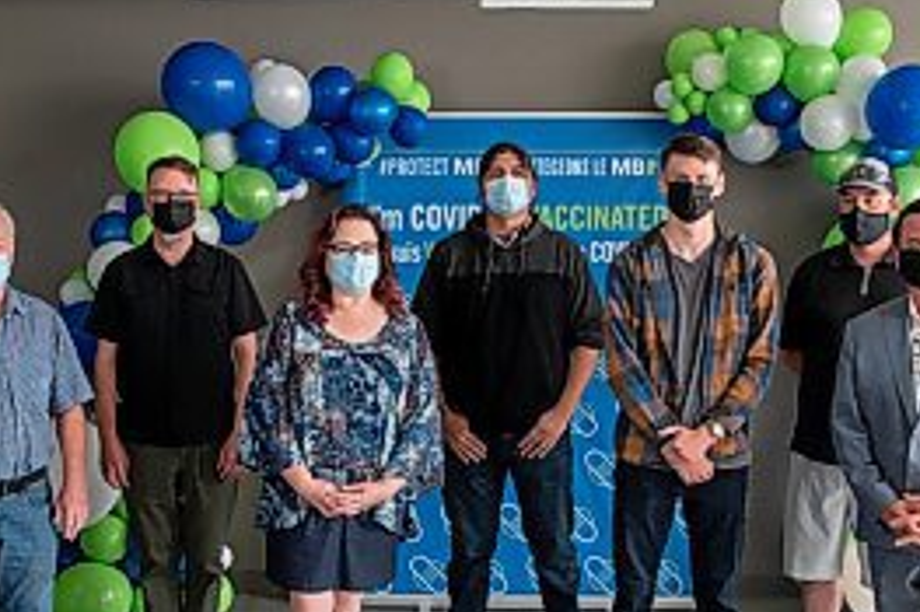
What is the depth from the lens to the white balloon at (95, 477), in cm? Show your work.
Opposite edges: (85, 422), (114, 508)
True size across the line of sight ≈ 32.0 cm
Apparent size = √((114 - 85)² + (508 - 422)²) = 91 px
Focal length ≈ 1450 px
Distance from the camera = focal length · true size / apparent size = 1450 · 32.0 / 91 = 509.9 cm
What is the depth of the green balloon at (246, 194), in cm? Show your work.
Opposite edges: (221, 194), (279, 195)
True size across the line of sight ≈ 21.0 cm
Apparent size = √((279 - 221)² + (195 - 194)²) = 58 px
Distance from the camera = focal length · true size / apparent size = 1450 · 21.0 / 58 = 525.0 cm
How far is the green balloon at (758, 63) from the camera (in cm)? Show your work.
Opposite edges: (752, 30), (752, 97)
True size across the line of sight ≈ 23.5 cm
Apparent size = 97 - 30 = 67 px
Distance from the camera = focal length · true size / apparent size = 1450 · 23.5 / 67 = 508.6 cm
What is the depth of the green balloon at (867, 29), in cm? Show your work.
Opposite edges: (836, 40), (894, 40)
True size across the line of sight ≈ 20.4 cm
Apparent size = 894 - 836 = 58 px
Distance from the camera = focal length · true size / apparent size = 1450 · 20.4 / 58 = 510.0 cm
